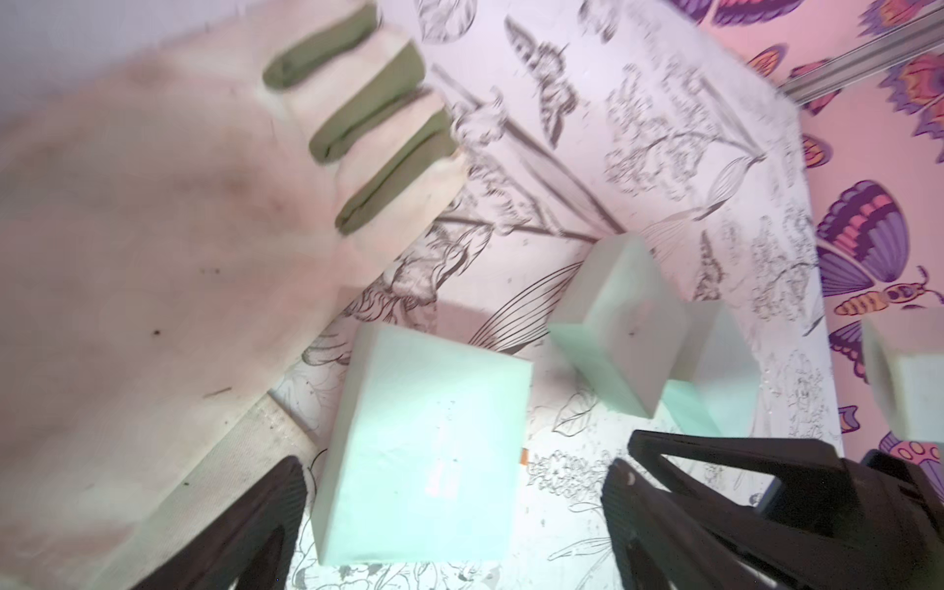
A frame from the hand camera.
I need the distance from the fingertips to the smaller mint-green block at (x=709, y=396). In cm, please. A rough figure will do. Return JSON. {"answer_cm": 27}
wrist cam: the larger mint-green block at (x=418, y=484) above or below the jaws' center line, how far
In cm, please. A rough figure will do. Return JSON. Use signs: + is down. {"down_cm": 5}
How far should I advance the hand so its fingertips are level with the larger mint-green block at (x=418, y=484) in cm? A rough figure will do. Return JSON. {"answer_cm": 3}
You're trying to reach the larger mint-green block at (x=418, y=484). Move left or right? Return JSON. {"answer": "left"}
